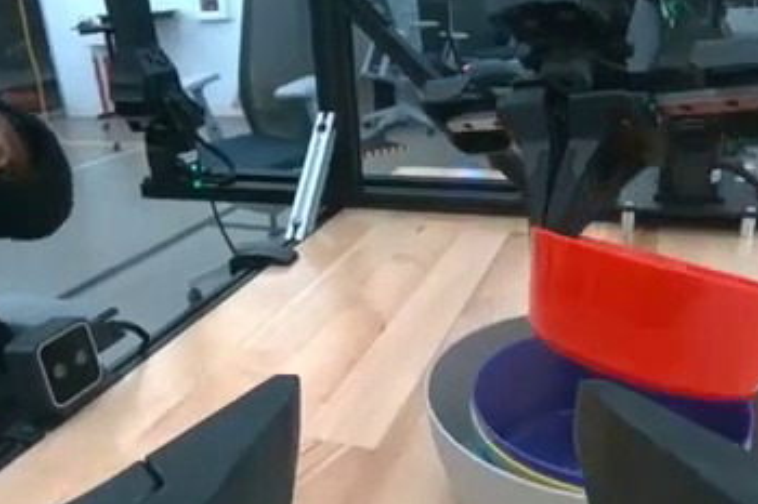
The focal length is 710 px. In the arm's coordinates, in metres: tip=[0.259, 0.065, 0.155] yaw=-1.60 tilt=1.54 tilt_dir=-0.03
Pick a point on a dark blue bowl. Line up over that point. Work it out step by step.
Dark blue bowl: pixel (533, 405)
Spot straight below the gripper: below the image
Gap right in the image ≈ 0.061 m
Gap up in the image ≈ 0.220 m
Image right, in the arm's axes = (cos(yaw), sin(yaw)) = (cos(-1.60), sin(-1.60)) = (-0.029, -1.000)
Image up, in the arm's axes = (-sin(yaw), cos(yaw)) = (1.000, -0.029)
Move = gap right * image right + gap up * image up = 0.061 * (-0.029, -1.000) + 0.220 * (1.000, -0.029) = (0.218, -0.067) m
New position = tip + move = (0.259, 0.065) + (0.218, -0.067) = (0.477, -0.002) m
Distance to move = sqrt(0.218^2 + (-0.067)^2) = 0.228 m
Lined up to begin with (within 0.02 m)? 0.228 >= 0.02, so no
